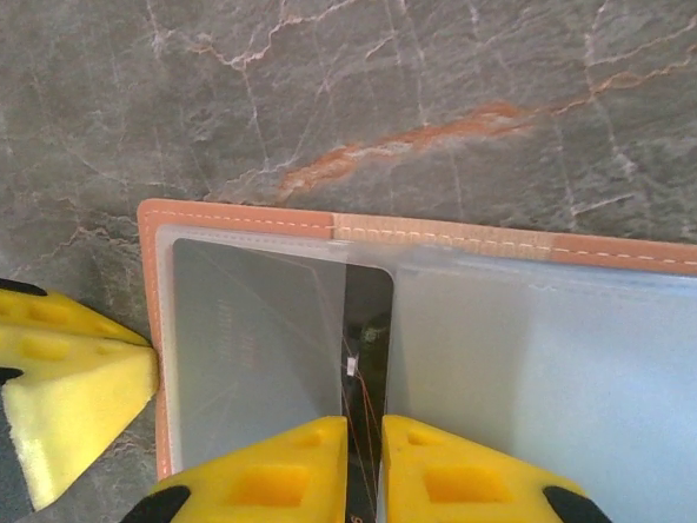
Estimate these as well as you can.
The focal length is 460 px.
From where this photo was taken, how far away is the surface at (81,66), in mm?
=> 128 mm
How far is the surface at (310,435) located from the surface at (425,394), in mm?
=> 29 mm
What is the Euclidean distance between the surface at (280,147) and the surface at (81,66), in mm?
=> 69 mm
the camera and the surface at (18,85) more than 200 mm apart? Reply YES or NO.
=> NO
